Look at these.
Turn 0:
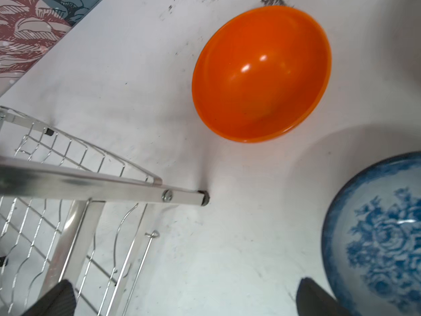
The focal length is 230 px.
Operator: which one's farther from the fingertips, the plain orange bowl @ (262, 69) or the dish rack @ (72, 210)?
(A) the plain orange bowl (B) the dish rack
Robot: (A) the plain orange bowl
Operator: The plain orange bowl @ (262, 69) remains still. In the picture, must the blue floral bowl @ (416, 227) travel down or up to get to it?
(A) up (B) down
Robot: (A) up
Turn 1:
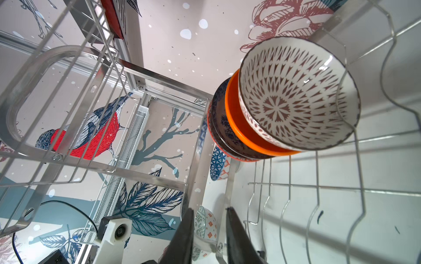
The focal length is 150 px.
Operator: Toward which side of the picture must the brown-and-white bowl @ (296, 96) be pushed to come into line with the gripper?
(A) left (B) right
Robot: (A) left
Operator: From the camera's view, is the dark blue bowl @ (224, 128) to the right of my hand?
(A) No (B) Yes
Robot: (B) Yes
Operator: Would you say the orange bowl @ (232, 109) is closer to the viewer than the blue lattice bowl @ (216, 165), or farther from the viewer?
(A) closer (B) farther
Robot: (A) closer
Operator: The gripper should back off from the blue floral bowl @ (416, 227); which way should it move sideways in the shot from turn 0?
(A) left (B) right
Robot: (A) left
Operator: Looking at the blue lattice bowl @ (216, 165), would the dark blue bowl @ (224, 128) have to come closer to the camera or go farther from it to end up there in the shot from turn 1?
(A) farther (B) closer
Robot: (A) farther
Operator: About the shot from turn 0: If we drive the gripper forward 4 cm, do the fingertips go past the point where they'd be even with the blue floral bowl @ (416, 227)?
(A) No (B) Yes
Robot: (A) No
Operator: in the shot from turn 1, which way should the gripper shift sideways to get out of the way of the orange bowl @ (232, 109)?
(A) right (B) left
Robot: (B) left
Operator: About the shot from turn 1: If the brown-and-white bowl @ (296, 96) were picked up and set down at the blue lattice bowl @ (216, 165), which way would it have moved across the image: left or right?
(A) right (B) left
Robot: (B) left
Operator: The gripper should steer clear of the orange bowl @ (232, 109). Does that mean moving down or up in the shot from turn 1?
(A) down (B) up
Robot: (A) down
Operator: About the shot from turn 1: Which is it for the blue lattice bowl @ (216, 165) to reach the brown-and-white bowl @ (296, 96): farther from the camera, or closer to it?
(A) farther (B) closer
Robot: (B) closer
